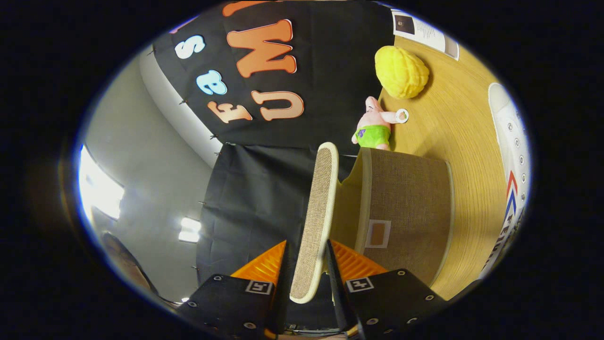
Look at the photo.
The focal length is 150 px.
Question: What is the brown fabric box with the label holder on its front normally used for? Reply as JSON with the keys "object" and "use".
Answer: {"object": "brown fabric box", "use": "storing and organising small items"}

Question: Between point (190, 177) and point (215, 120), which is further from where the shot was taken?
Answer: point (190, 177)

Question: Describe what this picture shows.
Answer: A gripper with orange fingers holds a flat, cream-edged brown piece by a fabric box on a wooden surface, with a soft toy, a yellow object and colourful letters on black material nearby.

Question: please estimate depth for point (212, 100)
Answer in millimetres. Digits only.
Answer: 799

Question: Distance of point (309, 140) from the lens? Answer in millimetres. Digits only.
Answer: 1129

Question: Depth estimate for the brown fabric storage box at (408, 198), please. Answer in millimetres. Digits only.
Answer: 151

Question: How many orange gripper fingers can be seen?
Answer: Two fingers

